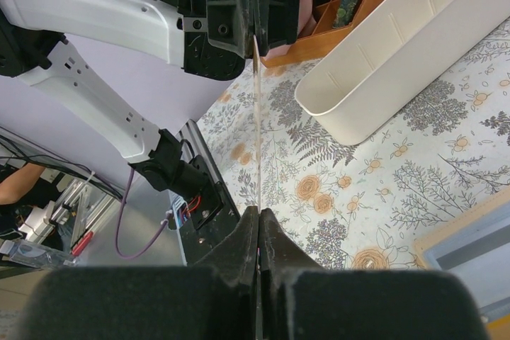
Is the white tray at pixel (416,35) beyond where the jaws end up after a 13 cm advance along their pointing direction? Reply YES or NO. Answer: YES.
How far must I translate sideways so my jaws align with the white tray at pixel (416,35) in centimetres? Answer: right: 17.0
